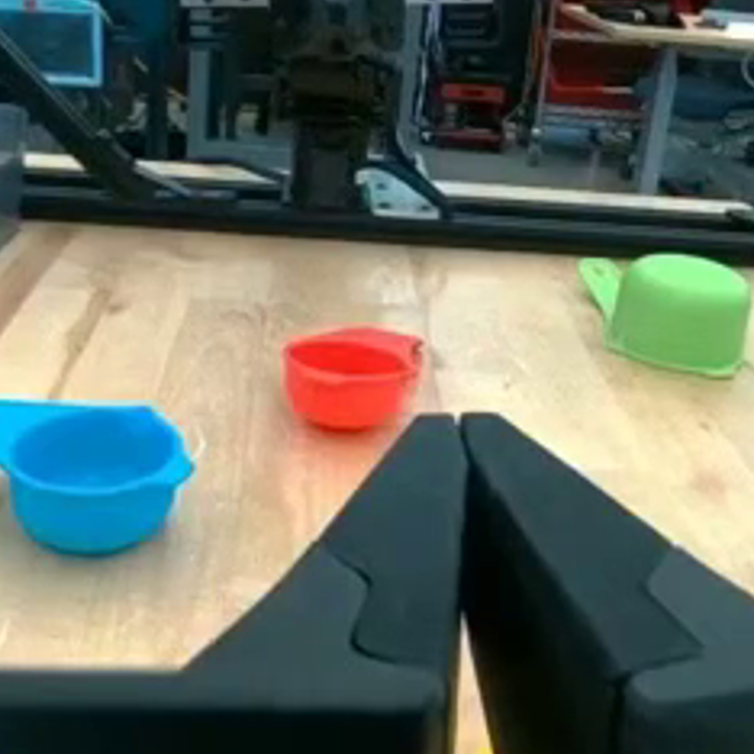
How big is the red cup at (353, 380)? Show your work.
True size: about 5.8 cm
Edge pixels: (285, 380), (414, 380)
Apparent size = 414 - 285 = 129 px
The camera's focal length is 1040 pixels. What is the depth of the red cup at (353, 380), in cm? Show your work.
Distance = focal length * true size / apparent size = 1040 * 5.8 / 129 = 46.8 cm
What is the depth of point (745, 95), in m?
4.225
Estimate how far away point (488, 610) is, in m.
0.086
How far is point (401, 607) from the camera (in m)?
0.065
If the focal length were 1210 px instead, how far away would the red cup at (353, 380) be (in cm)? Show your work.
Distance = focal length * true size / apparent size = 1210 * 5.8 / 129 = 54.4 cm
